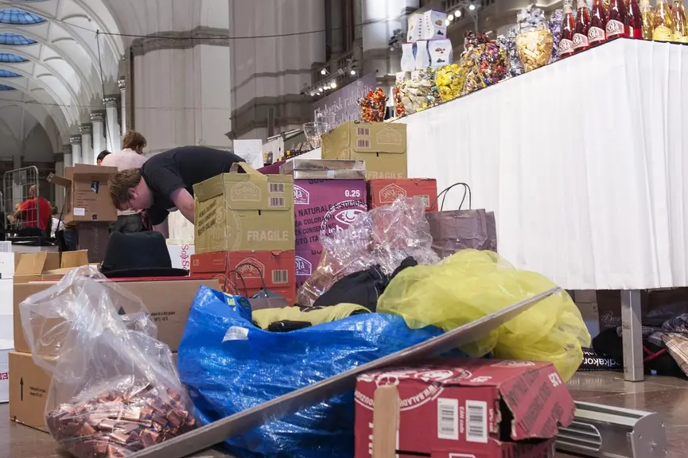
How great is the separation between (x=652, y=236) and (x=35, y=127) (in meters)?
47.7

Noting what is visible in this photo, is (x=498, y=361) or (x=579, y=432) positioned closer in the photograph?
(x=498, y=361)

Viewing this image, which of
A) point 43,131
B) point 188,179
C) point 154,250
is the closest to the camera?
point 154,250

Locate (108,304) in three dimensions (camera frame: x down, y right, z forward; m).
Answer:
(0.26, -0.80, 2.57)

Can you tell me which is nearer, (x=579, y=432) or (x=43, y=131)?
(x=579, y=432)

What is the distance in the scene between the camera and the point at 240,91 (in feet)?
55.9

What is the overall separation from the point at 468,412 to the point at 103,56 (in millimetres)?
32209

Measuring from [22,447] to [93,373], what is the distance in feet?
1.22

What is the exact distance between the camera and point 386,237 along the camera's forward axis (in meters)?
3.51

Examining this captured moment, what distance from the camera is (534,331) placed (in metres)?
2.10

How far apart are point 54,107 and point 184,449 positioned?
44663 mm

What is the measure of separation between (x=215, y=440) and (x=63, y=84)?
40426 millimetres

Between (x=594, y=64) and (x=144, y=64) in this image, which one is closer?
(x=594, y=64)

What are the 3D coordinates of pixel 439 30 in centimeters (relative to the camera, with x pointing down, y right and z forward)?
(-158, 76, 625)

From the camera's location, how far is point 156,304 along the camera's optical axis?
2852mm

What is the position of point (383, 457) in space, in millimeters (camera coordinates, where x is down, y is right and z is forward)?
(483, 83, 1632)

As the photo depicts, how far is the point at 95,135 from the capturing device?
1343 inches

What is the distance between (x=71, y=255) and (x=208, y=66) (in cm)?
1864

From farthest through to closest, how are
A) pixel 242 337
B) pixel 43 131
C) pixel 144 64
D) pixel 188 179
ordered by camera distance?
pixel 43 131, pixel 144 64, pixel 188 179, pixel 242 337

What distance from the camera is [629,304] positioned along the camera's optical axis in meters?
3.51

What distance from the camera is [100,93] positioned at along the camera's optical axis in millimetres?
33375

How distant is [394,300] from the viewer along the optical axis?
221 cm

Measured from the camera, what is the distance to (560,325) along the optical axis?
87.3 inches
